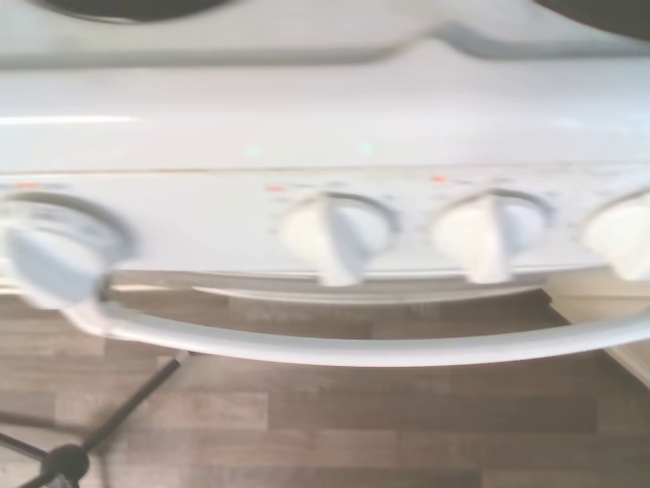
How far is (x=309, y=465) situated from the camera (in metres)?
1.145

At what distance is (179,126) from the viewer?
0.768 feet

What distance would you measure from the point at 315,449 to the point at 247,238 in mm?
929

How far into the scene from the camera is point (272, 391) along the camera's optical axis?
3.774 ft

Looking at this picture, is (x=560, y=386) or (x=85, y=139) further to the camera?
(x=560, y=386)

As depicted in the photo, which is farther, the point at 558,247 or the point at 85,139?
the point at 558,247

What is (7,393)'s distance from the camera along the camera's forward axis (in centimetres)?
116.9

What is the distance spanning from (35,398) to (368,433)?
25.01 inches

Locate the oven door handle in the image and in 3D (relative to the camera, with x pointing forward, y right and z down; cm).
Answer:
[355, 349], at (36.8, 1.3, 6.2)

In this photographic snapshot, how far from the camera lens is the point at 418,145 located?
0.784 ft

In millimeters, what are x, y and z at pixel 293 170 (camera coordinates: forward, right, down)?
(254, -17, -32)

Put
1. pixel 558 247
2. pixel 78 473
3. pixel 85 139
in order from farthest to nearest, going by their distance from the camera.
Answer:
pixel 78 473, pixel 558 247, pixel 85 139

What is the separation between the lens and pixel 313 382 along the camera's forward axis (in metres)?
1.149

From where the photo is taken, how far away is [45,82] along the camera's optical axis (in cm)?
23.2

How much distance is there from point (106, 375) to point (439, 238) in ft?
3.386

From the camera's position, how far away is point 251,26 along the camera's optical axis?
244 mm

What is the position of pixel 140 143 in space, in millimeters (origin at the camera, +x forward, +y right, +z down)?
(240, -76, -41)

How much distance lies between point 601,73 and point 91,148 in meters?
0.197
